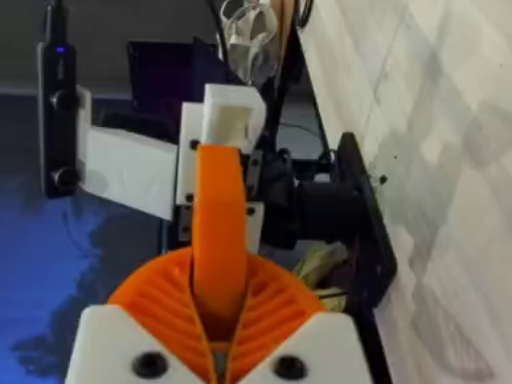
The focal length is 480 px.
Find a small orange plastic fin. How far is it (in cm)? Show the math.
Location: (218, 280)
Edge pixels: (192, 242), (244, 242)
Span in the image = 244 - 192 = 52 px
Actual span ≈ 1.9 cm
Distance = focal length * actual span / span in the image = 480 * 1.9 / 52 = 17.5 cm
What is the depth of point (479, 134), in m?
0.316
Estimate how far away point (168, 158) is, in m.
0.367
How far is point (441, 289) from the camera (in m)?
0.354
